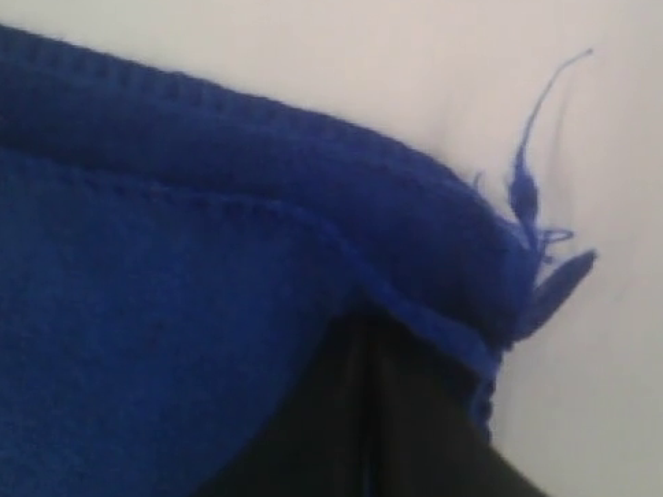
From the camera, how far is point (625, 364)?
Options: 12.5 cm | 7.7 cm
12.5 cm
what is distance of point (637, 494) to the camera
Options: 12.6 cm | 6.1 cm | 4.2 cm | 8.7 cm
12.6 cm
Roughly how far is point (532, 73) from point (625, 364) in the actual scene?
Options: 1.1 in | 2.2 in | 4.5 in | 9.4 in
2.2 in
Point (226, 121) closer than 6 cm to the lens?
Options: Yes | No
No
